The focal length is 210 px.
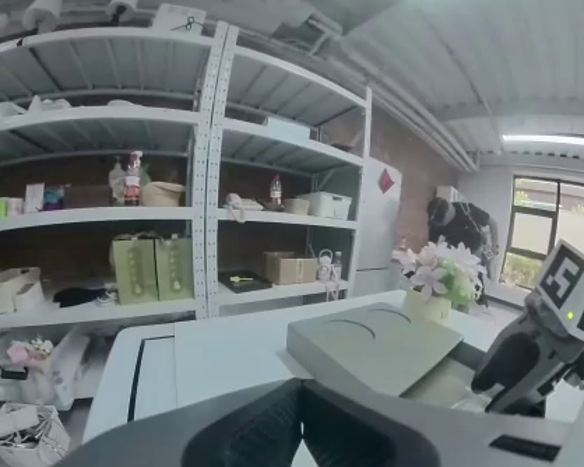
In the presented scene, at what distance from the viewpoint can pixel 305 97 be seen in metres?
1.38

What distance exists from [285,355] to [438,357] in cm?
21.6

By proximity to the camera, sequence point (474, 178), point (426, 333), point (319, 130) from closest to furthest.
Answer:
point (426, 333) < point (319, 130) < point (474, 178)

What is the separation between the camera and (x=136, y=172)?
793 millimetres

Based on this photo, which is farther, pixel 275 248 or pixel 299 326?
pixel 275 248

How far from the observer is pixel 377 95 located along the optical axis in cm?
207.2

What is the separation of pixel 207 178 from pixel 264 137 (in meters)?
0.36

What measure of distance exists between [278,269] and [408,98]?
2.27m

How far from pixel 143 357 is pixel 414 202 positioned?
11.195 feet

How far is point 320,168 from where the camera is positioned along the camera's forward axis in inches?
64.89

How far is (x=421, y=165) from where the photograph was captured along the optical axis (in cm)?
295.3

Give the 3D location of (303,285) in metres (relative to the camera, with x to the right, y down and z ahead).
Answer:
(0.072, 0.313, 1.234)

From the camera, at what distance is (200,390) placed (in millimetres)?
191

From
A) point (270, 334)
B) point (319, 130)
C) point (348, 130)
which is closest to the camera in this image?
point (270, 334)

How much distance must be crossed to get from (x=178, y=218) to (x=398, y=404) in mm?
960

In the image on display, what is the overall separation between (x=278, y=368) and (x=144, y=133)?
3.964 ft

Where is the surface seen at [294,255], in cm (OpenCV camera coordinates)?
(1.5, 15.3, 150.6)

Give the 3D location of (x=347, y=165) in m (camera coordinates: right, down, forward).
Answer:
(0.378, -0.480, 1.461)

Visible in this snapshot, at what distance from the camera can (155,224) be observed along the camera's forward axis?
129.9 cm

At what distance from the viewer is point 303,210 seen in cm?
122.4

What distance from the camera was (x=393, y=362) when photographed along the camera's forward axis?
0.20 m

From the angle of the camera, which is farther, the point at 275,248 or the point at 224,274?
the point at 275,248

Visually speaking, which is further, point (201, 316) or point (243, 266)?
point (243, 266)
